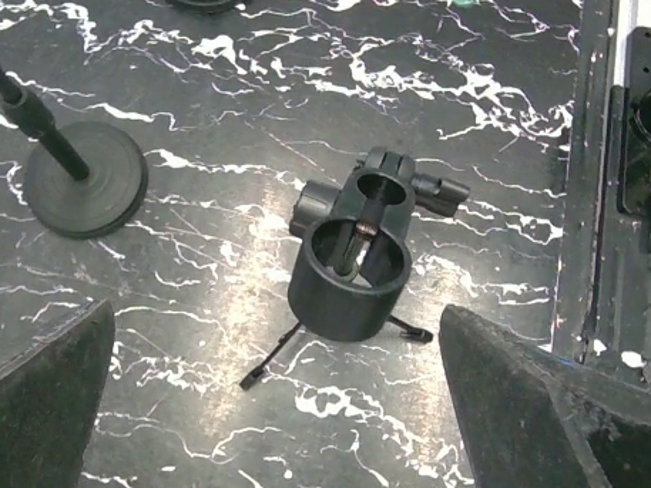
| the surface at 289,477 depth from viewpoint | 44.0 cm |
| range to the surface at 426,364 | 47.4 cm |
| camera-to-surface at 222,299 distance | 47.5 cm |
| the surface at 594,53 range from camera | 57.3 cm |
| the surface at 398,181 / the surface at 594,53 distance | 49.9 cm |
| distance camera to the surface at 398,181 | 17.3 cm |
